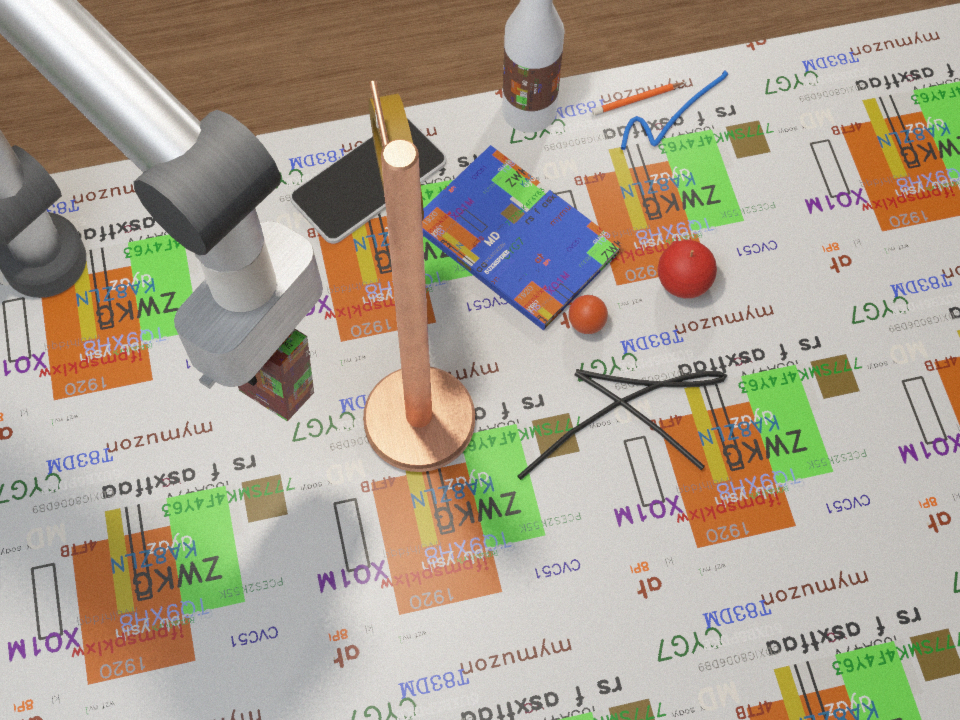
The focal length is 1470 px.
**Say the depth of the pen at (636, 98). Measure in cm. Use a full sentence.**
From the lens, the pen at (636, 98) is about 161 centimetres away.

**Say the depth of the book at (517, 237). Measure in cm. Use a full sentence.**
From the lens, the book at (517, 237) is about 152 centimetres away.

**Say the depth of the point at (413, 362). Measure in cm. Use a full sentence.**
From the lens, the point at (413, 362) is about 130 centimetres away.

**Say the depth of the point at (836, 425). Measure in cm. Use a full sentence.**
From the lens, the point at (836, 425) is about 145 centimetres away.

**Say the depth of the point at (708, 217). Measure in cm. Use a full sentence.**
From the lens, the point at (708, 217) is about 155 centimetres away.

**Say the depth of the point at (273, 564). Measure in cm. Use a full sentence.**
From the lens, the point at (273, 564) is about 139 centimetres away.

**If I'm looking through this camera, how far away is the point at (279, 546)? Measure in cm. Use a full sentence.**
Looking through the camera, the point at (279, 546) is about 139 centimetres away.

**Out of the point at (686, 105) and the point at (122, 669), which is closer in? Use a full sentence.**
The nearer to the camera, of the point at (686, 105) and the point at (122, 669), is the point at (122, 669).

